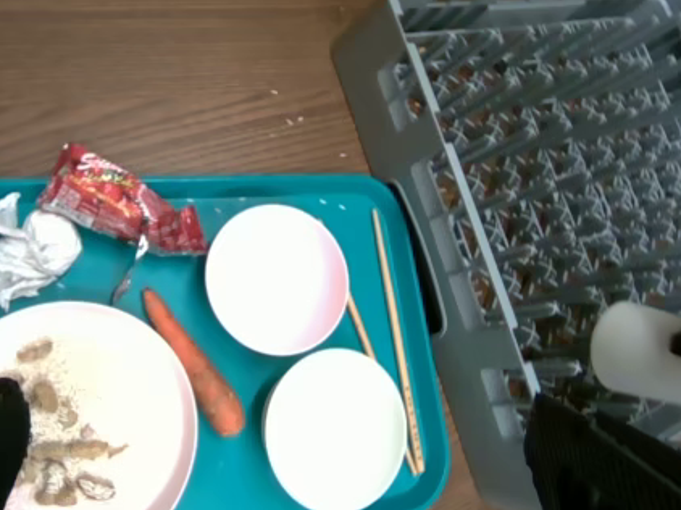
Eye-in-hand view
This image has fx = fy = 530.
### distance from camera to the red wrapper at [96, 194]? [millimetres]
401 mm.

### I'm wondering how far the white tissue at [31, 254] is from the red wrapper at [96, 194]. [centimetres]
6.4 cm.

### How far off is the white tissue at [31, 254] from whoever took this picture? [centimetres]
37.3 cm.

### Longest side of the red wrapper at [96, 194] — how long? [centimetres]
12.7 cm.

